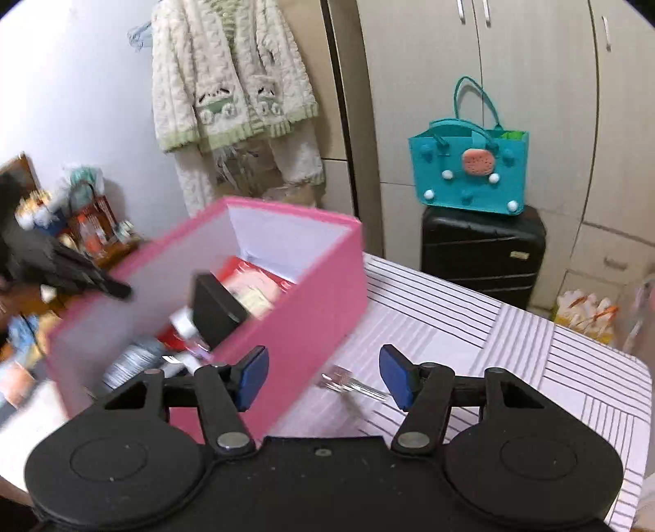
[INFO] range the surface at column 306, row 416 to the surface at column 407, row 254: 98 centimeters
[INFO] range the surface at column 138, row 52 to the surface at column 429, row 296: 161 centimeters
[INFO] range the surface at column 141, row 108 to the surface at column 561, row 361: 168 centimeters
